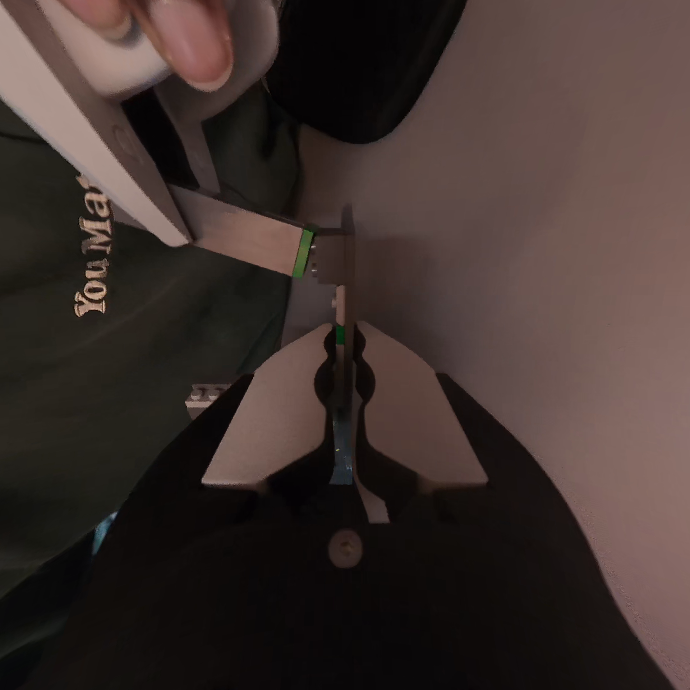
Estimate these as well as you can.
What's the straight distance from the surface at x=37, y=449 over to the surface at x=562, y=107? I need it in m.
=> 0.376 m
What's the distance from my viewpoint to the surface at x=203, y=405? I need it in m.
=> 0.128 m
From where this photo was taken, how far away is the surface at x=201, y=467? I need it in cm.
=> 6.7 cm
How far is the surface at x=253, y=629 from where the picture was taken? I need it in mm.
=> 41 mm
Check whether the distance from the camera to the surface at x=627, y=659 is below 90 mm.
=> yes
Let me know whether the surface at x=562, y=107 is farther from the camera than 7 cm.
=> yes
